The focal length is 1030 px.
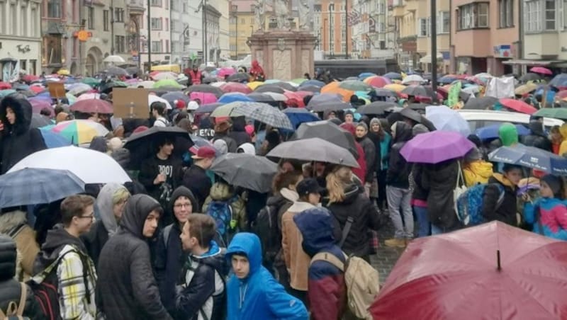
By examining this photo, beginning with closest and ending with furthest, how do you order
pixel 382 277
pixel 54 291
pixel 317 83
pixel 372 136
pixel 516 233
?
pixel 516 233, pixel 54 291, pixel 382 277, pixel 372 136, pixel 317 83

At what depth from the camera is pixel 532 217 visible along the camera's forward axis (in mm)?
9320

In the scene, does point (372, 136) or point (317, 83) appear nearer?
point (372, 136)

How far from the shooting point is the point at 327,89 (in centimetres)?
2536

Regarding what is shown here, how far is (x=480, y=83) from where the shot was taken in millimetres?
31969

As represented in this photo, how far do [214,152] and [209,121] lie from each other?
6562 millimetres

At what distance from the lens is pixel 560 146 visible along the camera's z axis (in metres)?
13.6

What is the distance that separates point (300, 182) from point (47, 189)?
2.13 meters

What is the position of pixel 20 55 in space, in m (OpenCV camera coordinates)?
(-15.14, -6.01, 59.44)

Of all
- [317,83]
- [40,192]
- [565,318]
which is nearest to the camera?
[565,318]

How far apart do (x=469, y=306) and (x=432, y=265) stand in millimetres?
524

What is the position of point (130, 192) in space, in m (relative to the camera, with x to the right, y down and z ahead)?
(-1.47, 0.31, 9.90)

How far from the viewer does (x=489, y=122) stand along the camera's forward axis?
17.1 meters

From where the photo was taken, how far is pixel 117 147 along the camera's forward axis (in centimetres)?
1225

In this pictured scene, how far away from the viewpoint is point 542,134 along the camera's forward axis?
14734mm

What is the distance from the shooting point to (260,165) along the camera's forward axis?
34.8ft

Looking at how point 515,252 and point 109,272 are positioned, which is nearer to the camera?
point 515,252

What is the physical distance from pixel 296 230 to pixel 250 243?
5.70ft

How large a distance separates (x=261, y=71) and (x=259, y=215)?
26.4m

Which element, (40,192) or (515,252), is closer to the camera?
(515,252)

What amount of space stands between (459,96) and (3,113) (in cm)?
1528

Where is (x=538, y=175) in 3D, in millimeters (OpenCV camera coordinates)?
(2540, 152, 10305)

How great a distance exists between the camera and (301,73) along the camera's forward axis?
44.0m
